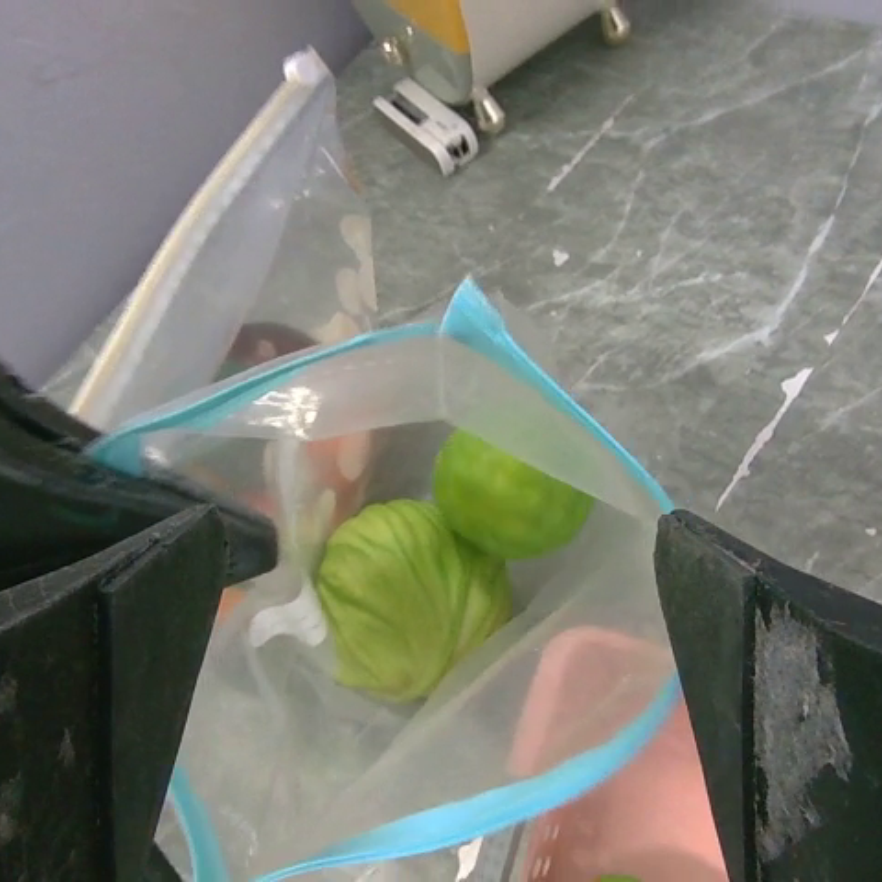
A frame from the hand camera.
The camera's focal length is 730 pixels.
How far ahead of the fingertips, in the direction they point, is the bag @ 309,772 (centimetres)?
2.4 cm.

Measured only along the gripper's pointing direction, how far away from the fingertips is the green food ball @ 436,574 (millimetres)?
72 mm.

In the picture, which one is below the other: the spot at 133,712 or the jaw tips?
The spot at 133,712.

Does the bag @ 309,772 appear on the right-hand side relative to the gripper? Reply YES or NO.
NO.

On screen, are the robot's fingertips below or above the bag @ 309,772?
Above.

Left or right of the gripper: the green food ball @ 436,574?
Left.

